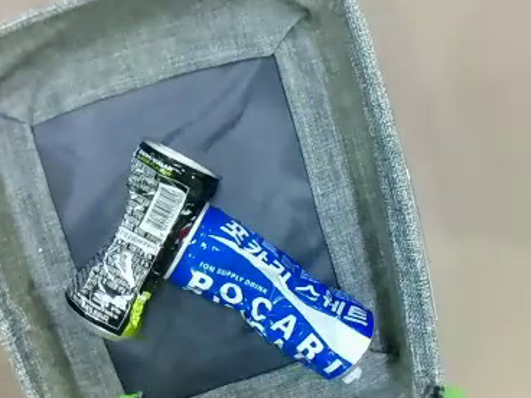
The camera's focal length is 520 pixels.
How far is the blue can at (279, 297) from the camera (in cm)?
30.2
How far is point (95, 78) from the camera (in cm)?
29.2
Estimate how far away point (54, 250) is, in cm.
30.5
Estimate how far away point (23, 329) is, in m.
0.251
